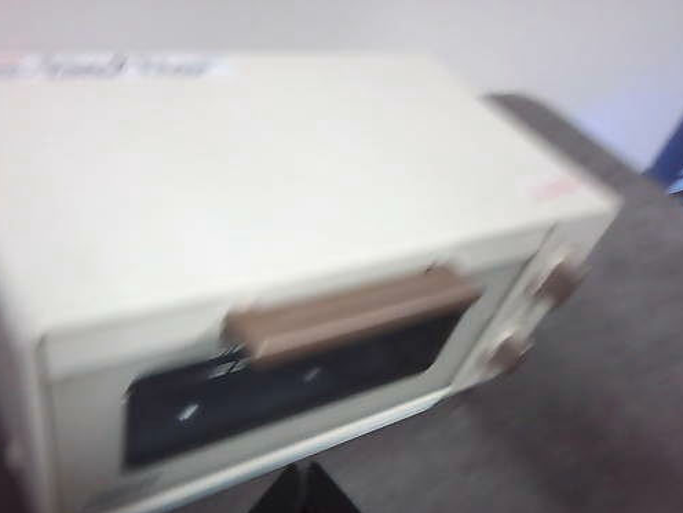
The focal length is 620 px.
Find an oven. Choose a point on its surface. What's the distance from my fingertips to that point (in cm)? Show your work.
Where the fingertips would meet: at (310, 480), depth ≈ 12.3 cm
Oven: at (269, 233), depth ≈ 28.5 cm
Ahead = object depth - fingertip depth = 28.5 - 12.3 = 16.2 cm
Right of the fingertips ≈ -1.7 cm
Down from the fingertips ≈ -7.4 cm
Straight-line distance = √(ahead² + right² + down²) = √(16.2² + (-1.7)² + (-7.4)²) = 17.9 cm
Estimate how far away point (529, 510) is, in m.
0.47
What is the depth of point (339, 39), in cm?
75.5
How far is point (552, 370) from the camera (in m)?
0.59
